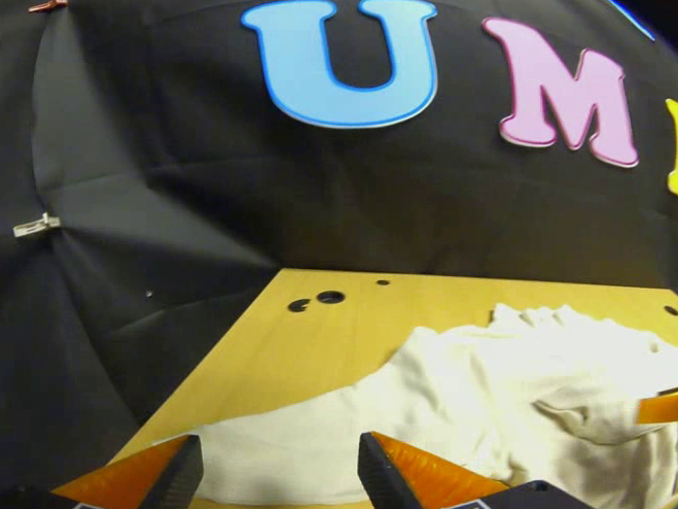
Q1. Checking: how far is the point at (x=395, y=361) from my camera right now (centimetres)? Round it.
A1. 41

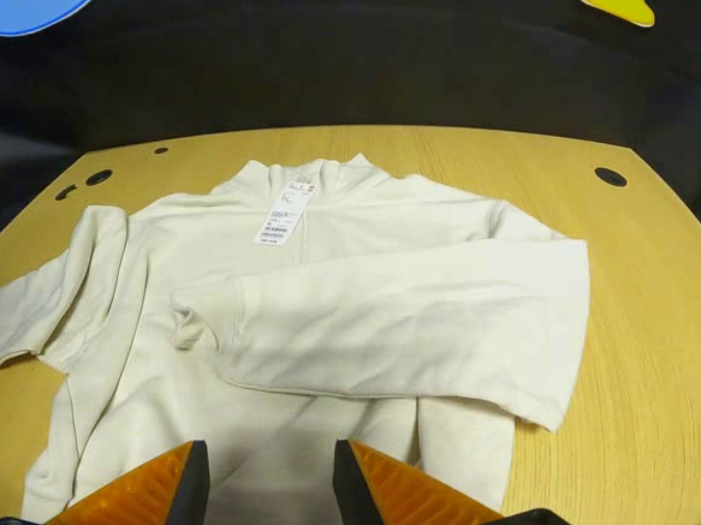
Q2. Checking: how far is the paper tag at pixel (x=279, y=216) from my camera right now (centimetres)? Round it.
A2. 43

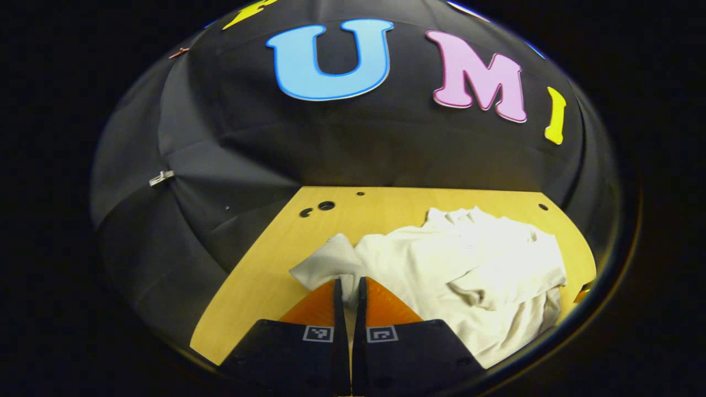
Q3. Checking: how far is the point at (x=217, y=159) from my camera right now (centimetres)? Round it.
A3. 47

